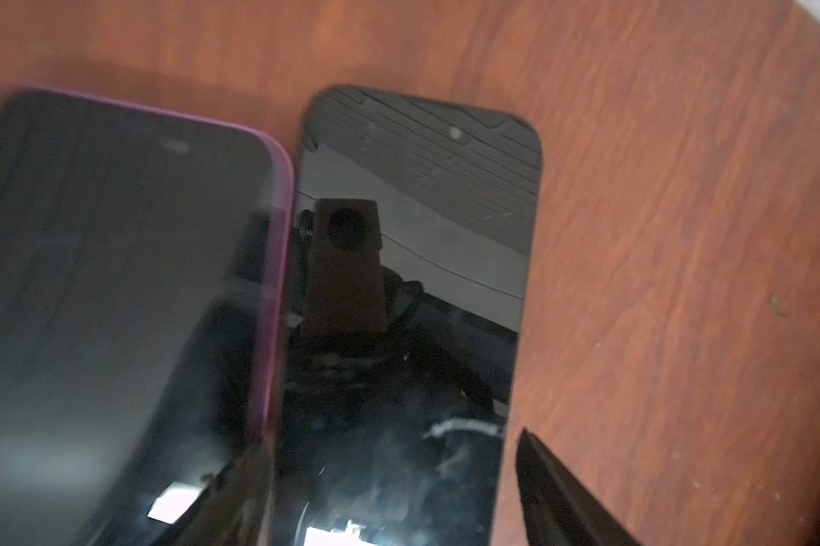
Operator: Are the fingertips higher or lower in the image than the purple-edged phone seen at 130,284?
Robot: In the image, the fingertips appear lower than the purple-edged phone seen at 130,284.
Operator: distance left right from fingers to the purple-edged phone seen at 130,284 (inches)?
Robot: My estimate is 3.0 in left.
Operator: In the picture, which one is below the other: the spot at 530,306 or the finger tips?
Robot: In the picture, the finger tips are below the spot at 530,306.
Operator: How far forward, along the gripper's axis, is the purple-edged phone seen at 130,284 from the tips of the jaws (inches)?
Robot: Roughly 0.9 in.
